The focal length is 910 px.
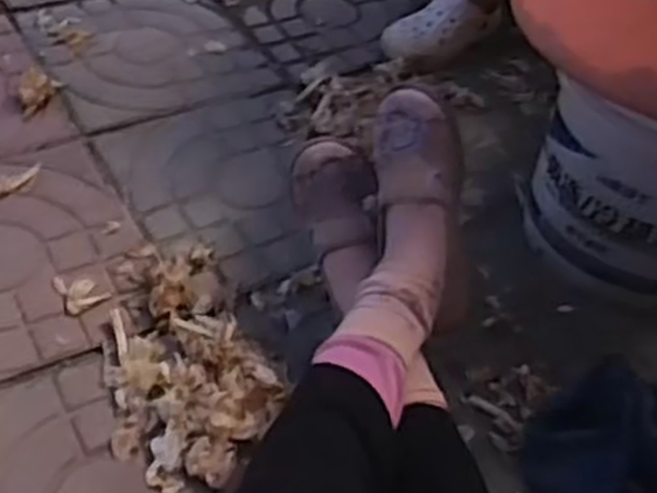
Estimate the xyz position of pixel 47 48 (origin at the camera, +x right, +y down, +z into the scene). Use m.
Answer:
(-0.379, -0.266, 1.178)

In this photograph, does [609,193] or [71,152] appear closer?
[609,193]

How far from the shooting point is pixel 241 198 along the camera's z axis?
3.408 ft

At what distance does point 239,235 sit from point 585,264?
1.189 feet

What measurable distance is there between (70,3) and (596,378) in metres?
0.873

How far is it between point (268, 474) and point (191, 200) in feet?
1.512

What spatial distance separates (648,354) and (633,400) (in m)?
0.163

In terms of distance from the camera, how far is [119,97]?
1.137 metres

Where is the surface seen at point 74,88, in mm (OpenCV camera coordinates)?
(-328, -204, 1138)

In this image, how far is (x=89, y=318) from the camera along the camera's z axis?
0.900 metres

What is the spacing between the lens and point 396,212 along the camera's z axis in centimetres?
80.2

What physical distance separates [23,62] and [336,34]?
1.431 ft

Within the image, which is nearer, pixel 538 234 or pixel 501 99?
pixel 538 234

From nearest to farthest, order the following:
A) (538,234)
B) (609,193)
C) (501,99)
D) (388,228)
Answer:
(388,228), (609,193), (538,234), (501,99)

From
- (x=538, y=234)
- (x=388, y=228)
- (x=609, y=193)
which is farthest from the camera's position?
(x=538, y=234)

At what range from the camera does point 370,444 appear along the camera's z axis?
0.689 meters

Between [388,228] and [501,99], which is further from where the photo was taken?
[501,99]

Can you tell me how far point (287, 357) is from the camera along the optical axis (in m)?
0.898

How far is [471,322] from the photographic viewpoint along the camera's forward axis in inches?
37.62

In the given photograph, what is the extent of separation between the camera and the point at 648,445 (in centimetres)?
78.1

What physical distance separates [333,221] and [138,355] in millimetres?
223

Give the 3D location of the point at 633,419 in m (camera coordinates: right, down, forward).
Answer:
(0.246, 0.138, 0.788)

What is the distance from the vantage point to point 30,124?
1.072 meters
